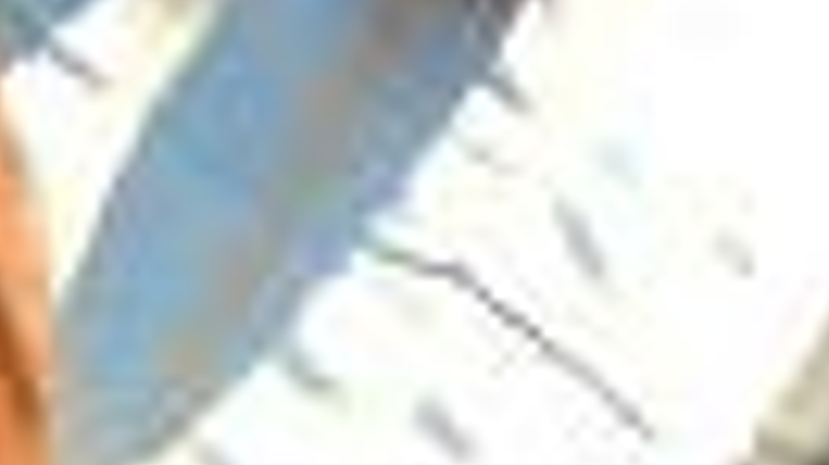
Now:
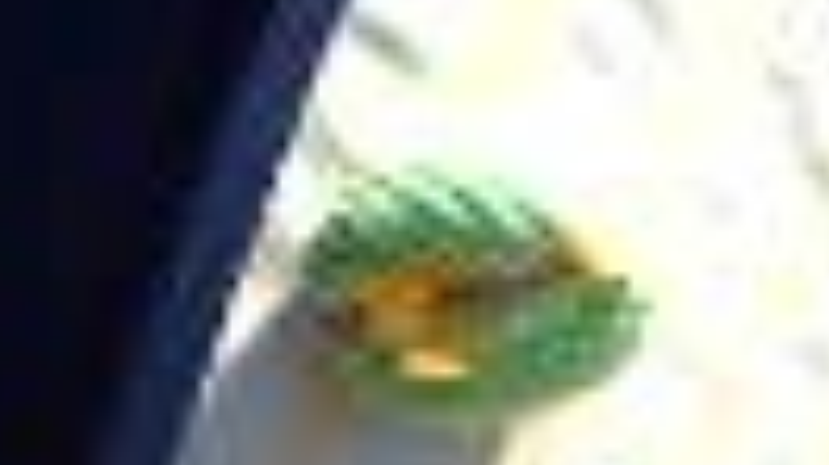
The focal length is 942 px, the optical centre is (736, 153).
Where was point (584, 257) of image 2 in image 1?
out of view
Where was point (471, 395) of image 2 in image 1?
out of view
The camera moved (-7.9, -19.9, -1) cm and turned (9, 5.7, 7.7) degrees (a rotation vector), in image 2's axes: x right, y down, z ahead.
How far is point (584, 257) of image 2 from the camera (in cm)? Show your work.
Same point in image 1: out of view, so can't triangulate
Depth ~ 23.6 cm
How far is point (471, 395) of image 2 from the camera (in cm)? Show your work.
Same point in image 1: out of view, so can't triangulate
Depth ~ 23.5 cm
